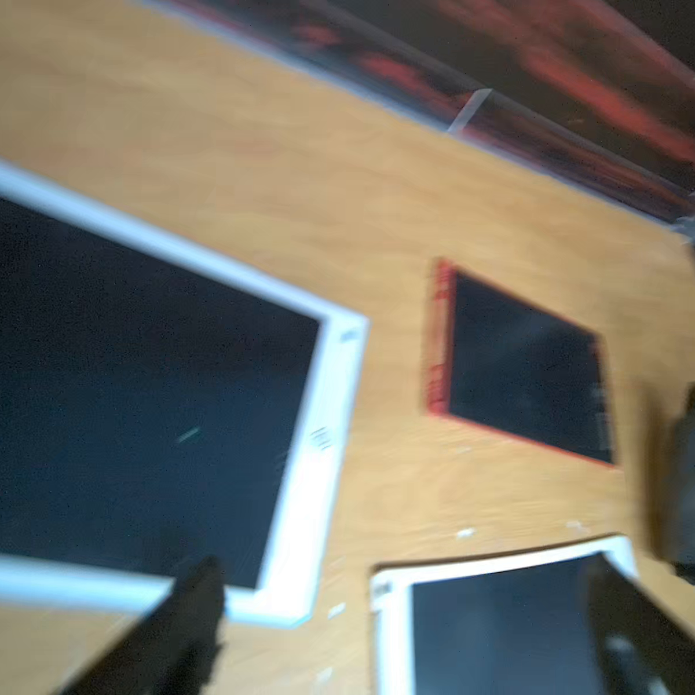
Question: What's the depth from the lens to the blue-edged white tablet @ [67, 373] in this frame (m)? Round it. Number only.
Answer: 0.21

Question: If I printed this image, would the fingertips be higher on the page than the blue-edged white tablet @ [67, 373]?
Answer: no

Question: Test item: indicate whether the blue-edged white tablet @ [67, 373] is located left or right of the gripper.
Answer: left

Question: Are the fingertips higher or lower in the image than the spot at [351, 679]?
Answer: higher

